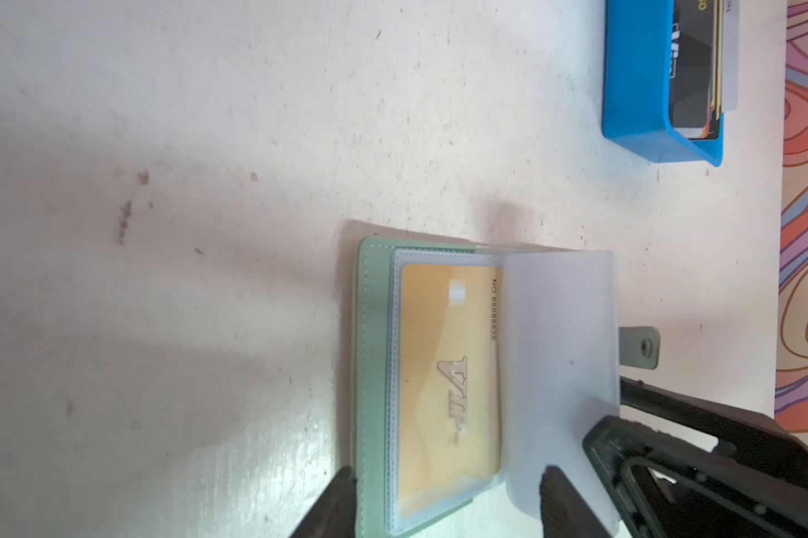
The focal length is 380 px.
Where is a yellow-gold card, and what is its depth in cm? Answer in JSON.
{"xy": [448, 328], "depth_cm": 14.6}
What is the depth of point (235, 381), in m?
0.11
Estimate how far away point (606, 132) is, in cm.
22.8
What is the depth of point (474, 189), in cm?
16.4
